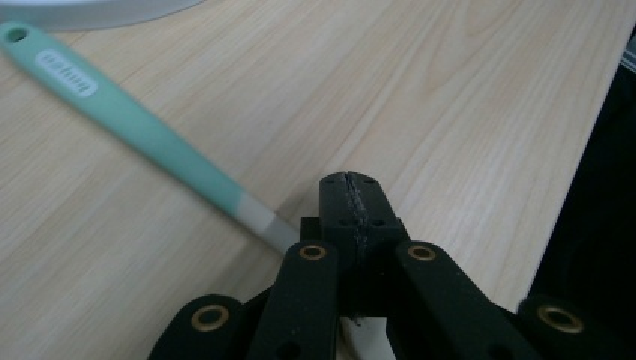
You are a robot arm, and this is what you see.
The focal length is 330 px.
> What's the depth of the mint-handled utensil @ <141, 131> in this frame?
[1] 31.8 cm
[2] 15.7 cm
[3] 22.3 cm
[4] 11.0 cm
[4] 11.0 cm
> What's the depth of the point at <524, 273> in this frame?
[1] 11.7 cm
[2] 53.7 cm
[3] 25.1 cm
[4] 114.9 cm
[1] 11.7 cm
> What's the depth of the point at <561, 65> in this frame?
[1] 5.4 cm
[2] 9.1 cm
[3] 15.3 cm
[3] 15.3 cm
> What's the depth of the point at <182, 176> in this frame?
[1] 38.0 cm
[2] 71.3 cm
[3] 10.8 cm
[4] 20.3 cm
[3] 10.8 cm
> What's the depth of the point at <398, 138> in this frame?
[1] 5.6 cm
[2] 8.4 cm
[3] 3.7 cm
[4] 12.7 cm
[4] 12.7 cm
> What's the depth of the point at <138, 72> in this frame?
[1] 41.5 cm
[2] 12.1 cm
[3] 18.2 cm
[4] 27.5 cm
[2] 12.1 cm
